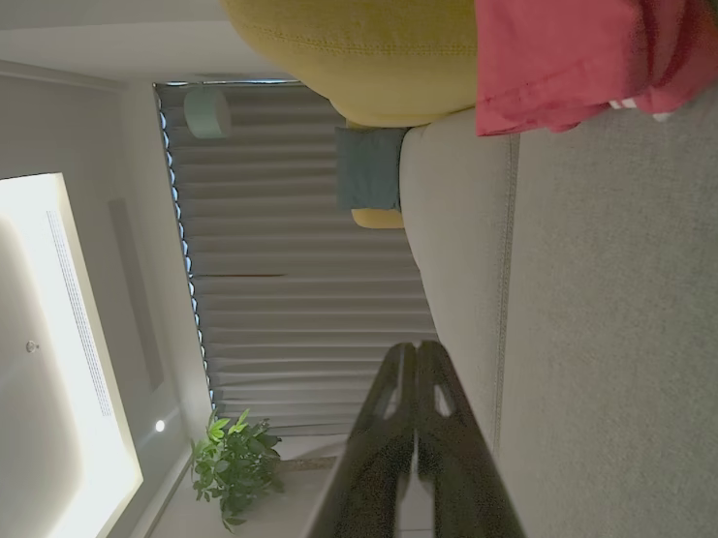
Q1. So how far away from us is the point at (86, 390) in this picture (feet)? Answer in a sentence.
A1. The point at (86, 390) lies at roughly 10.3 feet from the camera.

Q2. What's the depth to the point at (75, 247) (feet)? Answer in a sentence.
A2. The scene depth at the point at (75, 247) is 10.0 feet.

Q3. Quick one: depth of the point at (639, 140) (feet)? Answer in a sentence.
A3. The point at (639, 140) is at a depth of 0.6 feet.

Q4. The point at (75, 247) to the point at (118, 345), how far (feet)? Answer in a sentence.
A4. distance from the point at (75, 247) to the point at (118, 345) is roughly 2.8 feet

Q5. How much distance separates the camera from the point at (118, 345) (feet)? Answer in a sentence.
A5. The point at (118, 345) has a depth from the camera of 11.7 feet.

Q6. Need depth of the point at (454, 334) from the camera. (in feet) Answer in a sentence.
A6. Seen from the camera, the point at (454, 334) lies at a depth of 2.7 feet.

